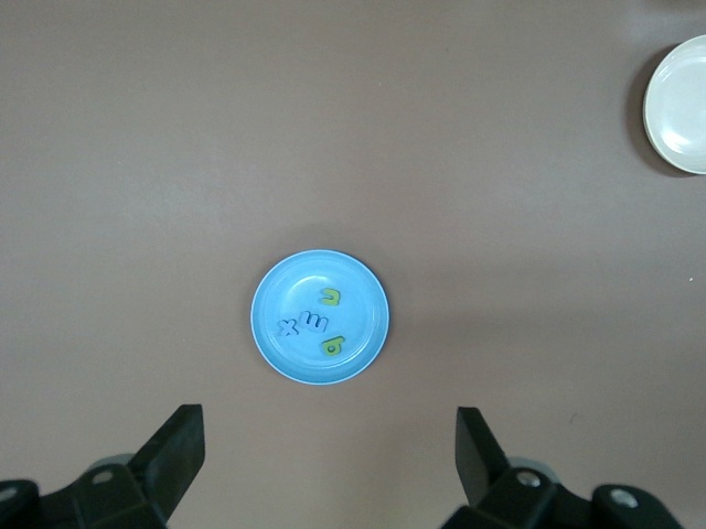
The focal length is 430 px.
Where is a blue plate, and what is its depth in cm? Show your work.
Location: (320, 314)
Endpoints: (250, 317), (388, 317)
Size in pixels = 388 - 250 = 138 px
Real size ~ 20.1 cm
Distance = focal length * real size / size in pixels = 430 * 20.1 / 138 = 62.6 cm
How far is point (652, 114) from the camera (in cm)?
62.8
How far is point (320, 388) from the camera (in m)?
0.656
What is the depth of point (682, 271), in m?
0.672
